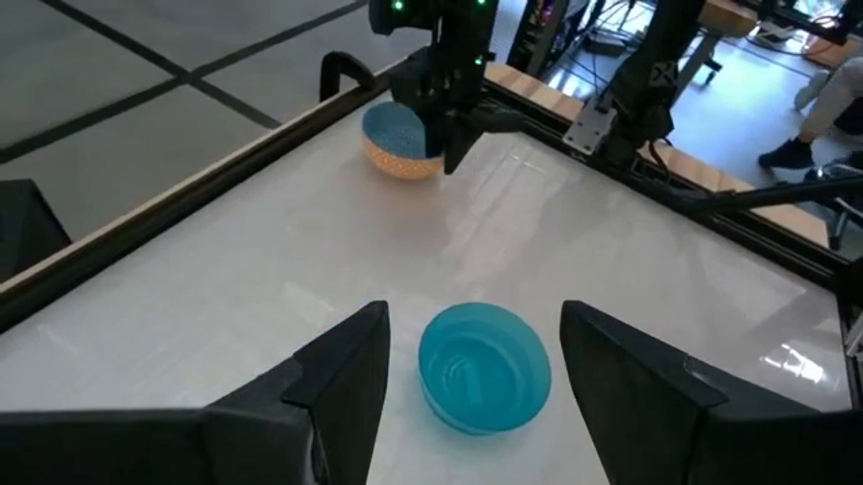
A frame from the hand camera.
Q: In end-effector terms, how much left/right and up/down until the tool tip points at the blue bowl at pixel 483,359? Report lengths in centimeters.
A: Correction is 3.5 cm right and 19.4 cm down.
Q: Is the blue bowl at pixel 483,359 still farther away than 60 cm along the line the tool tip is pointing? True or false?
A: False
